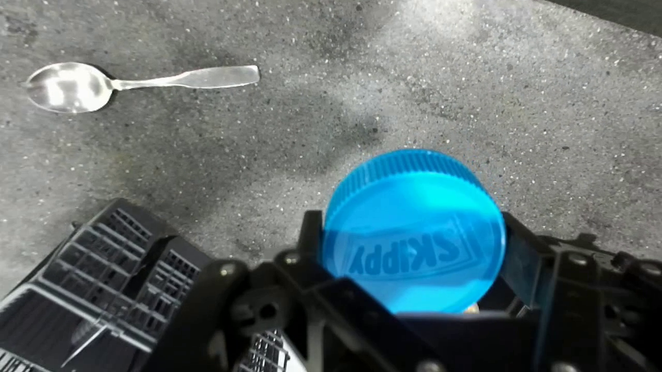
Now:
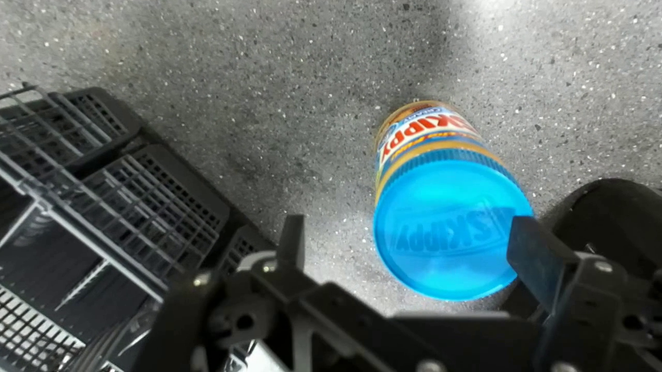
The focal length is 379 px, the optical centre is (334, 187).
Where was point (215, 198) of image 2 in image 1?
hidden
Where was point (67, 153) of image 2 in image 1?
[119, 277]
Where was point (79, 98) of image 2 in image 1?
[110, 216]
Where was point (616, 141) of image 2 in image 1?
[536, 210]
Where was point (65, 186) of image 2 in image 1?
[124, 307]
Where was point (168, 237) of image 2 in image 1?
hidden
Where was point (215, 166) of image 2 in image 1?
[226, 248]
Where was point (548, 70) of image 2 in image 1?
[484, 167]
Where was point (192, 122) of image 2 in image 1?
[204, 218]
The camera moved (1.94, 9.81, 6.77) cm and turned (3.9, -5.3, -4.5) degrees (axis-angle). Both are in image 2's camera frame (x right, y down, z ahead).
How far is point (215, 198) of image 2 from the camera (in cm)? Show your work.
Same point in image 1: hidden, so can't triangulate
Estimated depth ≈ 32.0 cm
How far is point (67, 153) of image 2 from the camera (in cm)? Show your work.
Same point in image 1: (119, 277)
Lens distortion: small
Without the rotation = (119, 277) rotated by (-3.9, 5.3, 4.5) degrees = (153, 284)
Parallax in y = 284 − 153 = 131 px
Pixels from centre = 284 − 187 = 97 px
Depth = (focal length × move down − pixels from centre × move ahead) ÷ parallax = (379 × 9.81 − 97 × 6.77) ÷ 131 = (3717.99 − 656.69) ÷ 131 = 3061.3 ÷ 131 = 23.4 cm
